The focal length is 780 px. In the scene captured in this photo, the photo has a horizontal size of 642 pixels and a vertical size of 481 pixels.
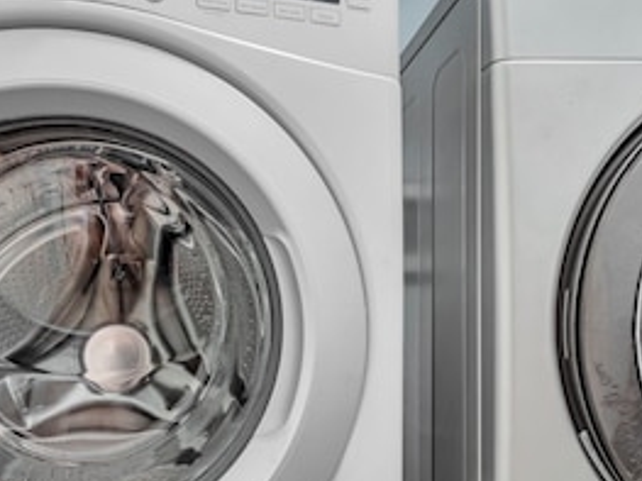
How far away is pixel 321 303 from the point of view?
0.67m

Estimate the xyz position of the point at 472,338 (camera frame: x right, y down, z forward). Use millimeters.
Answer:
(161, 104, 812)

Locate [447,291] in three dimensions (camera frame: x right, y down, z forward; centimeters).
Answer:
(15, 6, 91)

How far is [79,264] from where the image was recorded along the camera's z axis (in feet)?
2.56

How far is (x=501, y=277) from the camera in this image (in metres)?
0.75

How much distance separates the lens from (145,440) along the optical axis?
2.48 ft

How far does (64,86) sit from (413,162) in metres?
0.54

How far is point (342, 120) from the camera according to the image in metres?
0.72

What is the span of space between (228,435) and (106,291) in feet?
0.64

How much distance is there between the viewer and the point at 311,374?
0.66 metres

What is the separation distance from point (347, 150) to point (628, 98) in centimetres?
29

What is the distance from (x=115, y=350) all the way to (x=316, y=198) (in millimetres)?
264

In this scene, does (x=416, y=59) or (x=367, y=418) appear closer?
(x=367, y=418)

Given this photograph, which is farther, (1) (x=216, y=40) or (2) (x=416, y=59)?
(2) (x=416, y=59)

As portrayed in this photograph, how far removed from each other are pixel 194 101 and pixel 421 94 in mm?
470

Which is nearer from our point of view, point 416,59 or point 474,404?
point 474,404

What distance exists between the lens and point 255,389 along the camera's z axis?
0.72m

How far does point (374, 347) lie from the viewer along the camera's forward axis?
2.29 ft

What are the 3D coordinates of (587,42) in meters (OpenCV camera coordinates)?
(0.26, -0.19, 0.79)

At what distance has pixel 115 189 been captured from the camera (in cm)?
77

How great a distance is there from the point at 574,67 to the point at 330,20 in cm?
25
